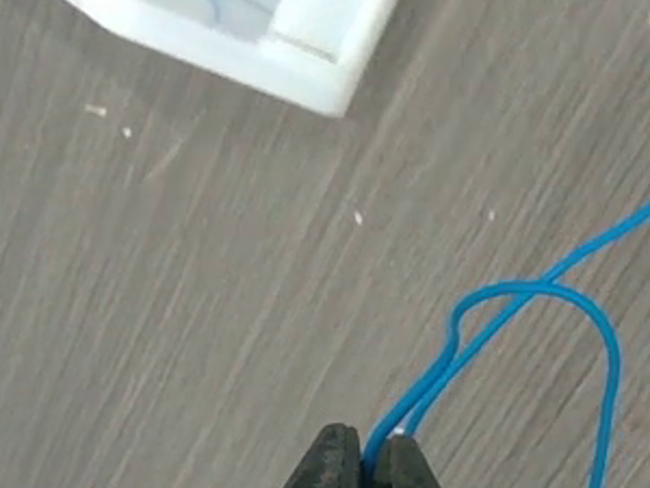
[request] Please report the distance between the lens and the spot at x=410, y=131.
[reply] 28.9 centimetres.
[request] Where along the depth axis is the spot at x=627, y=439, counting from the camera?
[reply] 25.9 centimetres.
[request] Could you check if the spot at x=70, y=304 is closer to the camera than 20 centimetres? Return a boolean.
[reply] False
